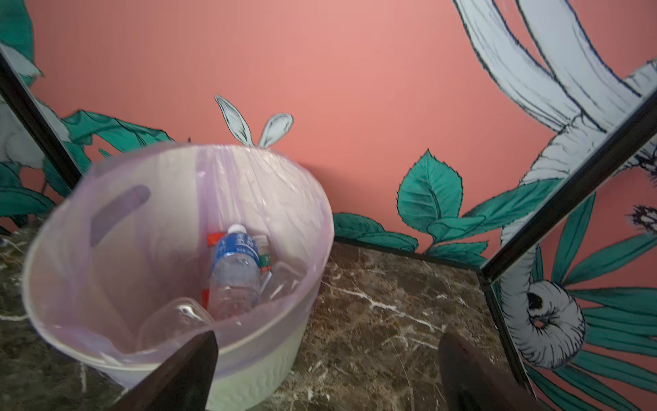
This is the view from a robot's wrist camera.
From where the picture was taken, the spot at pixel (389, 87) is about 423 mm away.
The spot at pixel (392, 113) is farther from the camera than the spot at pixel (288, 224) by 74 mm.
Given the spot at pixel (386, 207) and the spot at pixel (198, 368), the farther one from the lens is the spot at pixel (386, 207).
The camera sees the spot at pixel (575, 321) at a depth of 430 mm.
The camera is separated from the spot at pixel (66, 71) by 484 mm.
